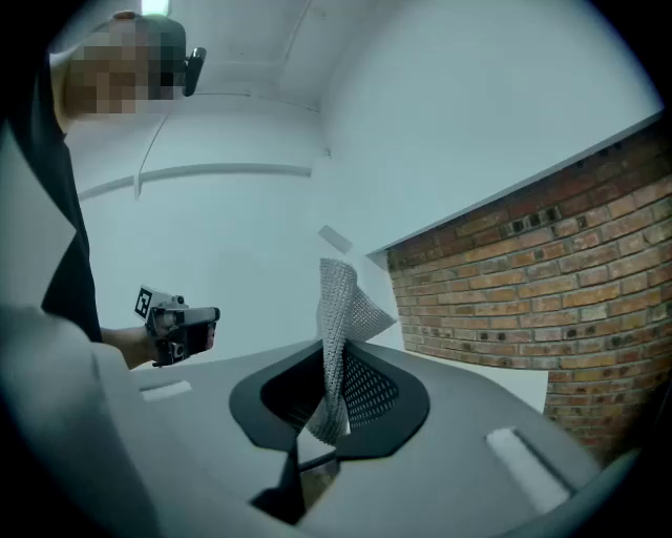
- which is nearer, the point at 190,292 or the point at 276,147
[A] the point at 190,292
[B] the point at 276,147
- A
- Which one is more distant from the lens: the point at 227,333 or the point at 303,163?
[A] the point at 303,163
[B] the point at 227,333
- A
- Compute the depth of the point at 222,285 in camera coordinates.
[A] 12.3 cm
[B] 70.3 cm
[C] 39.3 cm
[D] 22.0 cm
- B
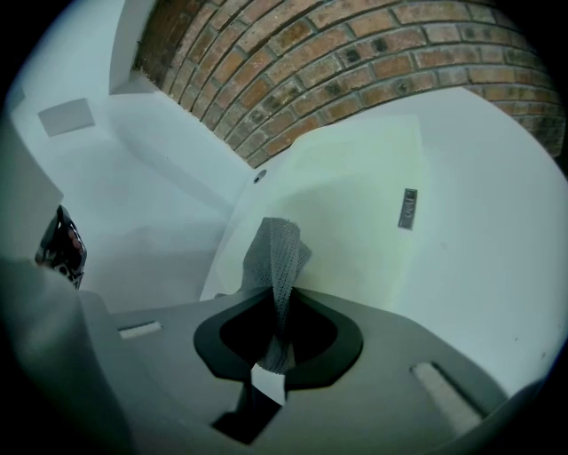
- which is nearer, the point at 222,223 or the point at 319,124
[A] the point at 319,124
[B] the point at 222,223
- A
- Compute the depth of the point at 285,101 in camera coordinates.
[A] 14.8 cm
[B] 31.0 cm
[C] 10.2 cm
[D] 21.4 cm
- B
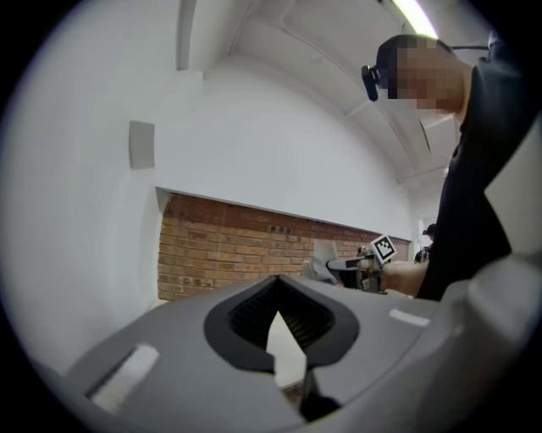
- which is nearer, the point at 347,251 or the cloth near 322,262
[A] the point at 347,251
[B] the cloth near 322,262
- B
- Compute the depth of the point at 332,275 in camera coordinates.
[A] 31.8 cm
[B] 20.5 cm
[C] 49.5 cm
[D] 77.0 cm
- A
